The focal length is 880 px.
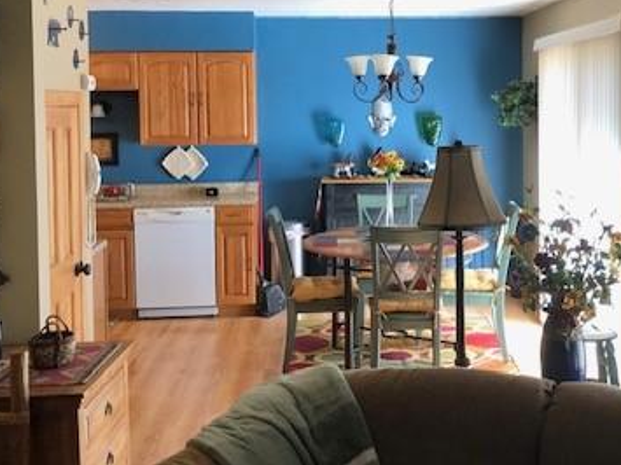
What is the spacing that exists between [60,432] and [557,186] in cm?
391

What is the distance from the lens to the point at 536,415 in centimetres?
243

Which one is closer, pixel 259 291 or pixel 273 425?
pixel 273 425

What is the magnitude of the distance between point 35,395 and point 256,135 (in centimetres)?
433

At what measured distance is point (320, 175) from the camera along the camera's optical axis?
7392 mm

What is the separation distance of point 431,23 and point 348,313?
9.94 ft

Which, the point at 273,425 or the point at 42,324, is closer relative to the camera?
the point at 273,425

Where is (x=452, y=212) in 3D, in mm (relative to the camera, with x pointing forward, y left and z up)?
(2759, -446, 63)

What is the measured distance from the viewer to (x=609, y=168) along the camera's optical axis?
4749 millimetres

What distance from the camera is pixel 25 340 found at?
355cm

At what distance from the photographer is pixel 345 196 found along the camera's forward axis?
7.10 metres

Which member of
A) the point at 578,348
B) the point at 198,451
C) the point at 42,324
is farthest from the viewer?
the point at 42,324

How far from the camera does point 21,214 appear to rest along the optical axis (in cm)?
346

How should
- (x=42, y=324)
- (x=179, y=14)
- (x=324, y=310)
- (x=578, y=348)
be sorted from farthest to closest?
(x=179, y=14) > (x=324, y=310) > (x=42, y=324) > (x=578, y=348)

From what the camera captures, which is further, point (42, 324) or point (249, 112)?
point (249, 112)

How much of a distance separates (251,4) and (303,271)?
222 centimetres

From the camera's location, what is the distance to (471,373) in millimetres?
2628

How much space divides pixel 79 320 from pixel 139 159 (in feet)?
10.5

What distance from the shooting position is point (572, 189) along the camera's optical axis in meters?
5.47

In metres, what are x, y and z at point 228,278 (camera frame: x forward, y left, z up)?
(6.98, 0.62, -0.35)

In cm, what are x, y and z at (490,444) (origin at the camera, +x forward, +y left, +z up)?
(244, -49, -58)

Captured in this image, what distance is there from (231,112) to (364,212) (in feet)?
4.51

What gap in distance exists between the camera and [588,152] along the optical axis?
5.11 m
